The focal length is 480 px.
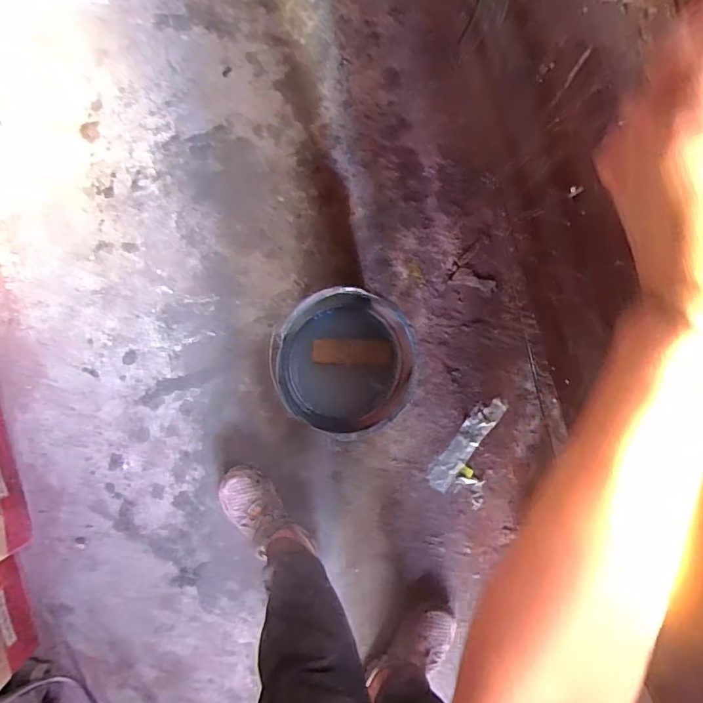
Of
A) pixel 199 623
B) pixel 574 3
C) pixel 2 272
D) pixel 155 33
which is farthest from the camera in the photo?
pixel 199 623

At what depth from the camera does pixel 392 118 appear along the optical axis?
1043mm

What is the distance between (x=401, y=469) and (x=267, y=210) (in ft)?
2.103

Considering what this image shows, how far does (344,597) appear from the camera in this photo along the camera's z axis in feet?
3.476

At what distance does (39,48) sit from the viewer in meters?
0.847

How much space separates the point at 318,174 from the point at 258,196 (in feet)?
0.463

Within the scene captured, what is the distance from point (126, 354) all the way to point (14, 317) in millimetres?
196

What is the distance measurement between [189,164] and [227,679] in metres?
1.080

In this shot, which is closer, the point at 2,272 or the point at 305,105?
the point at 2,272

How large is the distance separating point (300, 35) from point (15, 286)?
74.4 cm

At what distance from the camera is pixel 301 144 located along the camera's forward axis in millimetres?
1019

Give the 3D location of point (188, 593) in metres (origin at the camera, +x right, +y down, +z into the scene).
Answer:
(-0.352, 0.524, 1.029)

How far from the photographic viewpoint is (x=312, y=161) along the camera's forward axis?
1028 millimetres

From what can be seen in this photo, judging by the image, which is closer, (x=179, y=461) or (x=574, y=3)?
(x=574, y=3)

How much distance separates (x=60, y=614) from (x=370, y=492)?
2.211 feet

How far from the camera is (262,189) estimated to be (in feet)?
3.283

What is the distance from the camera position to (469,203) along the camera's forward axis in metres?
1.077

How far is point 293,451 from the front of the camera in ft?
3.417

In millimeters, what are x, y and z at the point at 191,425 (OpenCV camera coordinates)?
(-340, 158, 1009)

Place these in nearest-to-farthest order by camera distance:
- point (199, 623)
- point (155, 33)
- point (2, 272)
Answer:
point (2, 272)
point (155, 33)
point (199, 623)

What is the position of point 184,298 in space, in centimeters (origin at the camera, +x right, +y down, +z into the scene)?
(-34.4, -11.0, 98.2)

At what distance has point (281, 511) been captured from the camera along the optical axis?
969mm
